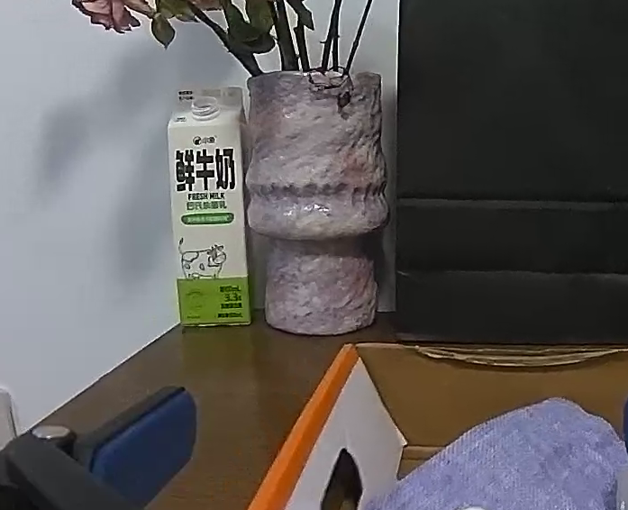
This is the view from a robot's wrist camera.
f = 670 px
Prompt: Q: distance between pixel (64, 193) and pixel (414, 390)? Answer in inches.
Response: 23.6 inches

Prompt: How far back from the lens is pixel (64, 193)? Answer in inches.
Response: 32.2 inches

Prompt: Find the distance between pixel (474, 14) and the camera. Answer in inches.
Response: 21.8 inches

